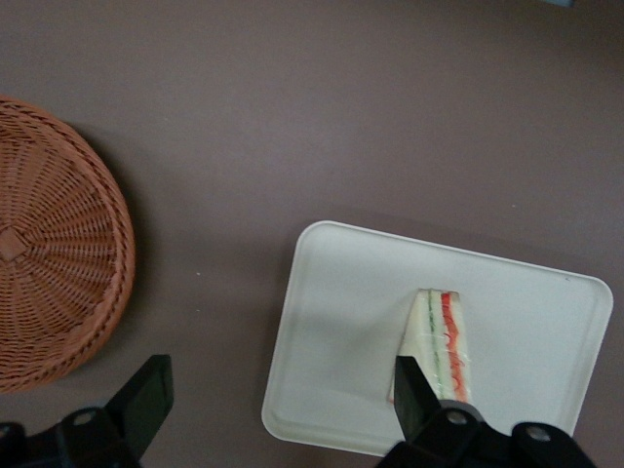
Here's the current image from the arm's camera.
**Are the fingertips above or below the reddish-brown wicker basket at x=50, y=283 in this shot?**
below

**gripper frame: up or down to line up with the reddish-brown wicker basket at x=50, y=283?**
down

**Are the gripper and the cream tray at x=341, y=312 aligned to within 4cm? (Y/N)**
N

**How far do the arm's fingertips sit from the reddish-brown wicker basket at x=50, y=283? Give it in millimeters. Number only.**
366

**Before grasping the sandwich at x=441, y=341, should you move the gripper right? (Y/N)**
Y

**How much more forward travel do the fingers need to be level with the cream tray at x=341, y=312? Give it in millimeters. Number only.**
265

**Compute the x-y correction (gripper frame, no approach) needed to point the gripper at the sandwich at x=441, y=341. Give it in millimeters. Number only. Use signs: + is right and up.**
(145, -92)

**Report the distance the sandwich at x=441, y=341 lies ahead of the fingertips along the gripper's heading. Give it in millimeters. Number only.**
217

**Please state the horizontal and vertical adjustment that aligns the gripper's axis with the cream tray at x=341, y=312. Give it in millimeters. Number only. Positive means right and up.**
(45, -77)

